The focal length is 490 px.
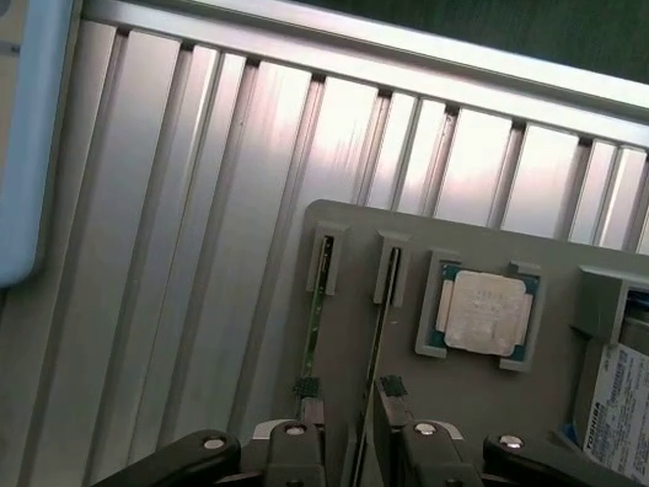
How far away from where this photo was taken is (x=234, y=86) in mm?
283

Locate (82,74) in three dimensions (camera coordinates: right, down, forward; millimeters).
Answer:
(-144, -101, 283)

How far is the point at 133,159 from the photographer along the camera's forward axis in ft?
0.938

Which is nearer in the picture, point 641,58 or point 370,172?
point 370,172

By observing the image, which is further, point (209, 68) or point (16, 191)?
point (209, 68)

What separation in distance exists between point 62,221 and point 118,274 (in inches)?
1.83

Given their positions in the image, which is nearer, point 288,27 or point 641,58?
point 288,27

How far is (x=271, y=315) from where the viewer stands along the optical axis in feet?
0.942

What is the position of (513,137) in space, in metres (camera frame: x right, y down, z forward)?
(0.111, -0.062, 0.282)

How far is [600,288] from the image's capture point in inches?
9.97

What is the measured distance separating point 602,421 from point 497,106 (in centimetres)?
17.7

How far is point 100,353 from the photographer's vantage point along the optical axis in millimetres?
292

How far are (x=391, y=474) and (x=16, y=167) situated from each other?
247 mm

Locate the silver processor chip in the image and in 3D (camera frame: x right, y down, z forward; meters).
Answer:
(484, 314), at (0.087, 0.038, 0.263)

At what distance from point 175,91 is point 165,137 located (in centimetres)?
2.8

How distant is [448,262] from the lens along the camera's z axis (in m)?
0.266

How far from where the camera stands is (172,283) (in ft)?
0.948

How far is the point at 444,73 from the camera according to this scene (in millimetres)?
280
